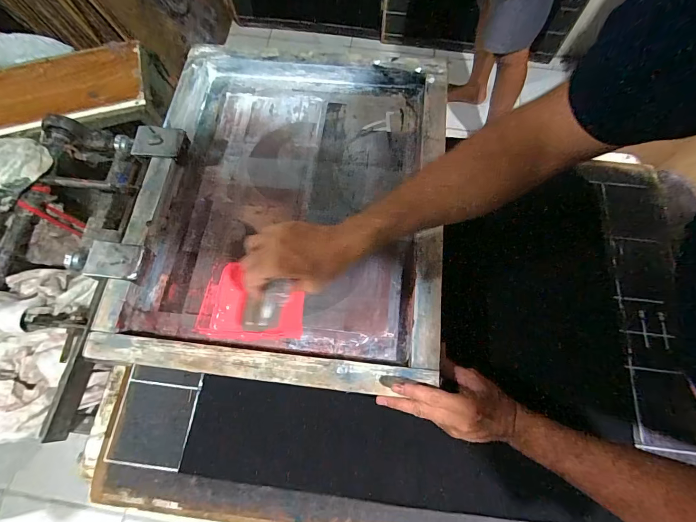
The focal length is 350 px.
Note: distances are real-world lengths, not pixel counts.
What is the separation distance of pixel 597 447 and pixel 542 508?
138 millimetres

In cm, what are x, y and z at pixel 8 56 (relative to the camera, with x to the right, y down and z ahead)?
(-110.3, -66.5, 113.0)

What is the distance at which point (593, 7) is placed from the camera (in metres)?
1.431

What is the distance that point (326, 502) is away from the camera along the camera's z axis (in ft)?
1.442

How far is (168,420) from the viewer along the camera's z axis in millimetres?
472

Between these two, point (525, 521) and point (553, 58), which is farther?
point (553, 58)

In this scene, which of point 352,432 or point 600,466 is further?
point 352,432

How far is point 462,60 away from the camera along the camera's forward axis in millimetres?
1647

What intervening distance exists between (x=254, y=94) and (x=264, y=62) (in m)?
0.059

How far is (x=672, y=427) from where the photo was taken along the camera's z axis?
0.466 metres

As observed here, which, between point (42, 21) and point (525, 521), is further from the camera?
point (42, 21)

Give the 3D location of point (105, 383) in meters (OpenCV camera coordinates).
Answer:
(-0.365, 0.185, 0.523)

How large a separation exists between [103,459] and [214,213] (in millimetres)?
368

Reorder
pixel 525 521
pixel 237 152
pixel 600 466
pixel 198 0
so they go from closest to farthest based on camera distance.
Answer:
pixel 600 466, pixel 525 521, pixel 237 152, pixel 198 0

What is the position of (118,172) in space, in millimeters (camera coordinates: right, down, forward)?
(-431, -166, 654)

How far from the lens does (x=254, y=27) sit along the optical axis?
172.9 centimetres

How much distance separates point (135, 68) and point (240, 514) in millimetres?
1037

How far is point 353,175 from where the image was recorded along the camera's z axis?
58.0 centimetres

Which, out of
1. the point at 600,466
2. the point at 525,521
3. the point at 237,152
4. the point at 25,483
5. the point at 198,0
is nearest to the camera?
the point at 600,466

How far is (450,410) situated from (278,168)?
0.450 m

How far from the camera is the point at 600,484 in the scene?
33.7 centimetres

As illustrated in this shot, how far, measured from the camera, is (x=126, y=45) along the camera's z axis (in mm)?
937

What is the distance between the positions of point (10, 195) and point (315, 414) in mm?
579
